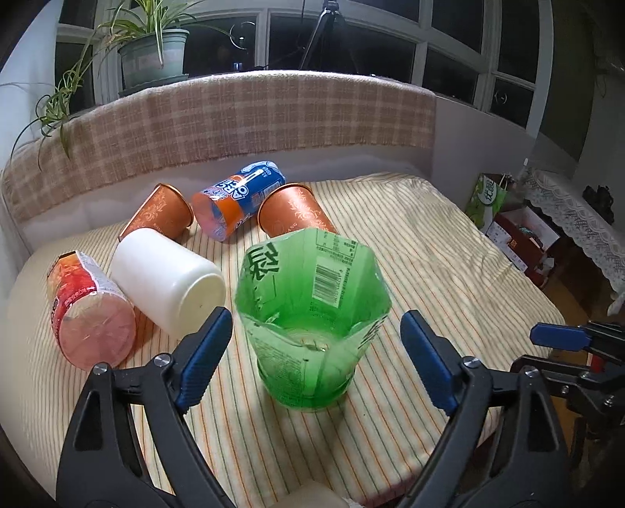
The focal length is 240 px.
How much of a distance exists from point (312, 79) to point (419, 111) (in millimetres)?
231

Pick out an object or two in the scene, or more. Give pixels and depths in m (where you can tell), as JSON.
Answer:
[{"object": "striped bedspread", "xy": [429, 274], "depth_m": 0.252}, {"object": "green cut-bottle cup", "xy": [312, 324]}, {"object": "plaid backrest", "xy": [234, 121], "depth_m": 0.308}]

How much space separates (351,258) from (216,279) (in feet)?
0.375

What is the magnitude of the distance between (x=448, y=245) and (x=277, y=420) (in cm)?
29.0

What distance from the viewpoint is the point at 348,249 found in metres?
0.113

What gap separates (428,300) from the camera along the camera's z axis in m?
0.228

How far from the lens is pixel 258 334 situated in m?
0.080

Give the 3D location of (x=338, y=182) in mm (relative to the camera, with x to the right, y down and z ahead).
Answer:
(42, -111, 401)

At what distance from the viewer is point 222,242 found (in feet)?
0.909

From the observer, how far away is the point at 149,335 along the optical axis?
173 millimetres

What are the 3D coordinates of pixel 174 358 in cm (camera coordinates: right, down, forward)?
(-5.1, 4.1, 7.1)

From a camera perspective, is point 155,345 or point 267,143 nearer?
point 155,345

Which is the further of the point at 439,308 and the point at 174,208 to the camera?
the point at 174,208

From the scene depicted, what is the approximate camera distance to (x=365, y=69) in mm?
988

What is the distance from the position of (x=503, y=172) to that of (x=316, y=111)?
73.0 centimetres

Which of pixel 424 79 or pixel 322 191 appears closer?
pixel 322 191

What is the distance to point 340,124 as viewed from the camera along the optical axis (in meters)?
0.370

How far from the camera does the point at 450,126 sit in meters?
0.448
